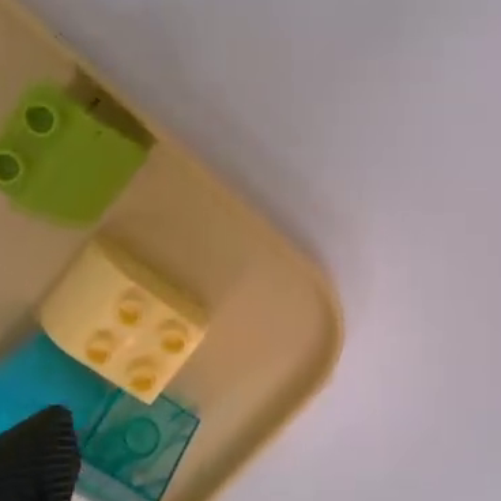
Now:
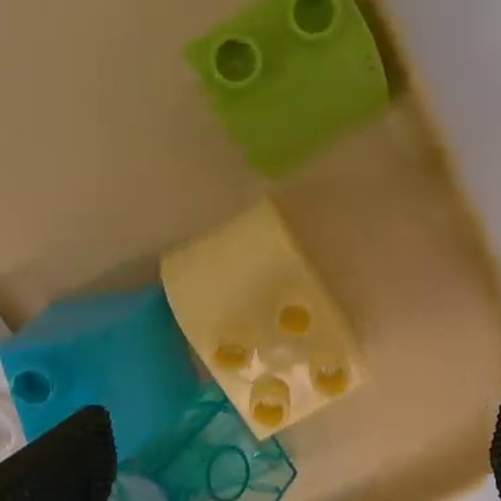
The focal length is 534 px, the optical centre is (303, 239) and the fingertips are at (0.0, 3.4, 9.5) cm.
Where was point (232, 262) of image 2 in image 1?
[82, 292]
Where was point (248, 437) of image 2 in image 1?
[150, 407]
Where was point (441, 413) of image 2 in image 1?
[284, 335]
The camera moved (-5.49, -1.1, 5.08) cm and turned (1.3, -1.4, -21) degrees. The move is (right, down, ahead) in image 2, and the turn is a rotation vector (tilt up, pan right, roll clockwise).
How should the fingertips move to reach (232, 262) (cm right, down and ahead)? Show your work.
Same point in image 1: (82, 292)
Lens distortion: small
Corrected for the turn = (82, 292) rotated by (-1.3, 1.4, 21) degrees = (90, 224)
Disparity in x = 90 - 232 = -142 px
Pixels from centre = 90 - 303 = -213 px
Depth = (focal length * move right - pixels from centre * move ahead) / disparity = (534 * (-5.49) - (-213) * 5.08) / (-142) = (-2931.66 - (-1082.04)) / (-142) = -1849.62 / (-142) = 13.0 cm
Right of the camera = (x - centre x) * depth / focal length = (232 - 303) * 13.0 / 534 = -1.7 cm
Down from the camera = (y - centre y) * depth / focal length = (262 - 239) * 13.0 / 534 = 0.6 cm
Offset = (right, down, depth) - fingertips = (-1.7, 0.6, 13.0) - (0.0, 3.4, 9.5) = (-1.7, -2.8, 3.5) cm
Between the fingers? no
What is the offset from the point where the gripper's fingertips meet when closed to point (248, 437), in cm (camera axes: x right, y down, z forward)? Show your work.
Same point in image 1: (150, 407)
Lens distortion: small
Corrected for the turn = (150, 407) rotated by (-1.3, 1.4, 21) degrees = (111, 355)
Disparity in x = 111 - 248 = -137 px
Pixels from centre = 111 - 303 = -192 px
Depth = (focal length * move right - pixels from centre * move ahead) / disparity = (534 * (-5.49) - (-192) * 5.08) / (-137) = (-2931.66 - (-975.36)) / (-137) = -1956.3 / (-137) = 14.3 cm
Right of the camera = (x - centre x) * depth / focal length = (248 - 303) * 14.3 / 534 = -1.5 cm
Down from the camera = (y - centre y) * depth / focal length = (437 - 239) * 14.3 / 534 = 5.3 cm
Offset = (right, down, depth) - fingertips = (-1.5, 5.3, 14.3) - (0.0, 3.4, 9.5) = (-1.5, 1.9, 4.8) cm
Between the fingers? no
